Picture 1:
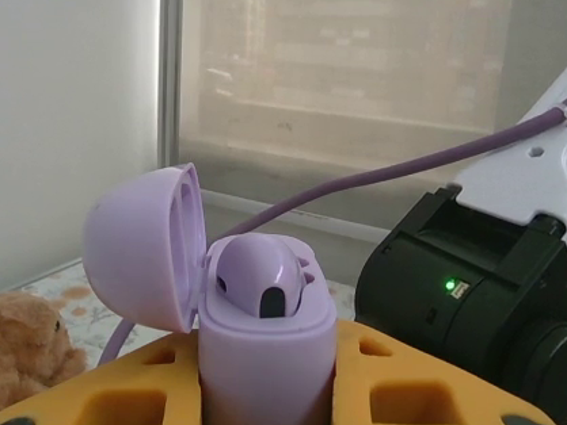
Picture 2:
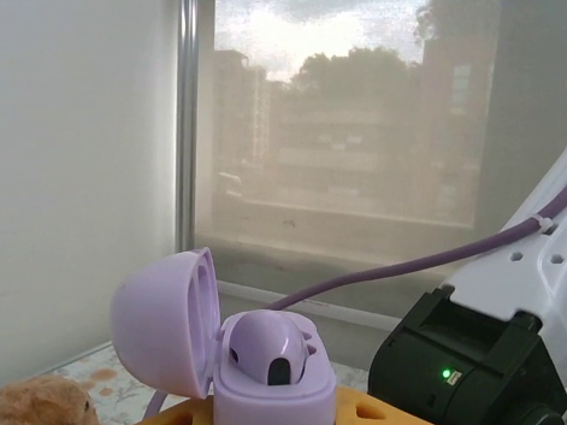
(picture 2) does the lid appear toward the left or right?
left
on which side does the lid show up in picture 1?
left
